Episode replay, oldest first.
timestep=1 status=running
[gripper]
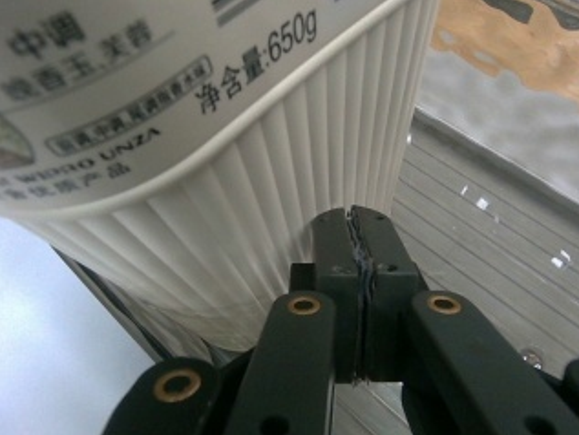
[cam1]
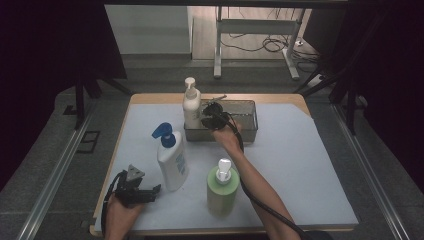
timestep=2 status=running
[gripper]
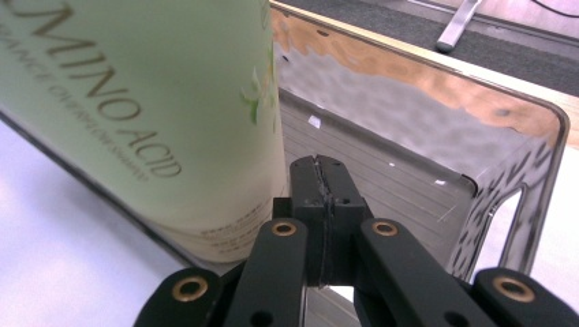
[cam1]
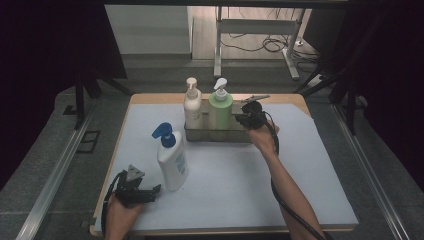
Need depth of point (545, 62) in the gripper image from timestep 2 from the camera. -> 44.6 in
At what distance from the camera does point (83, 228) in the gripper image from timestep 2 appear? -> 7.9 in
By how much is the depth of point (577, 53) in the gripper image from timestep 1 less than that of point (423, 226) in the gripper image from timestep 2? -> 2.5 in
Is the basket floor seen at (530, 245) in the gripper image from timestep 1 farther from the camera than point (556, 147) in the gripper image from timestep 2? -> Yep
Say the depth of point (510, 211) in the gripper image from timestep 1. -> 6.6 in
